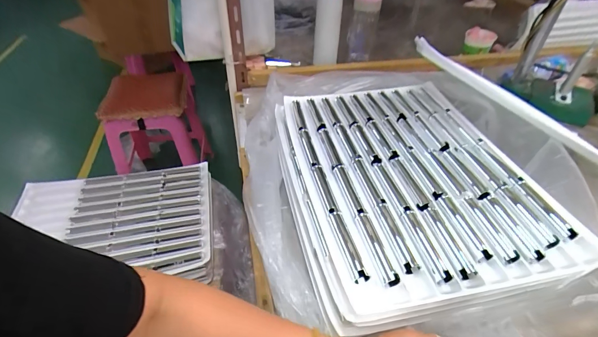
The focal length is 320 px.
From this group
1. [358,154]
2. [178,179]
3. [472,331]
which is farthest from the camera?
[178,179]

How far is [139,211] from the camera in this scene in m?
0.70

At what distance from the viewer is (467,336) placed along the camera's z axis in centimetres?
35.5

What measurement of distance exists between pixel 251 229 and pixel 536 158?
1.464ft

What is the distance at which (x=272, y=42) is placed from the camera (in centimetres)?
85.3

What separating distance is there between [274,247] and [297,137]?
0.20 m

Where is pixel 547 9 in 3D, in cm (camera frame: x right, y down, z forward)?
(53.4, -34.1, 70.9)

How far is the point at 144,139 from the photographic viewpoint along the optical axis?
5.179ft

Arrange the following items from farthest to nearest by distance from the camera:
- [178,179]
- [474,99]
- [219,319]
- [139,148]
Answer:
[139,148] → [178,179] → [474,99] → [219,319]

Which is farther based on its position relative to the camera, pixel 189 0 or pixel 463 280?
pixel 189 0

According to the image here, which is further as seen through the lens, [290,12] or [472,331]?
[290,12]

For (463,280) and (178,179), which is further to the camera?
(178,179)

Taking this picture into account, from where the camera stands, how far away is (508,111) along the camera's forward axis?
0.57 meters

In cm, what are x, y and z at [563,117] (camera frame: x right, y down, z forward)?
(61.6, -11.7, 76.1)

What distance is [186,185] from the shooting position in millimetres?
771

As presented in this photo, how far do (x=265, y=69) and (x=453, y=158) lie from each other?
53.8 cm

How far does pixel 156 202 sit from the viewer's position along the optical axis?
28.46 inches

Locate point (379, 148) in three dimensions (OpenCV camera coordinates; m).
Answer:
(0.127, -0.030, 0.508)

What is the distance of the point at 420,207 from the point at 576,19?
0.94m

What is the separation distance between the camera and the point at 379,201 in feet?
1.37

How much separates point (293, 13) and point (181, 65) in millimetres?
1004

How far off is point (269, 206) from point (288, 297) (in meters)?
0.14

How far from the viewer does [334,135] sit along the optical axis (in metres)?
0.54
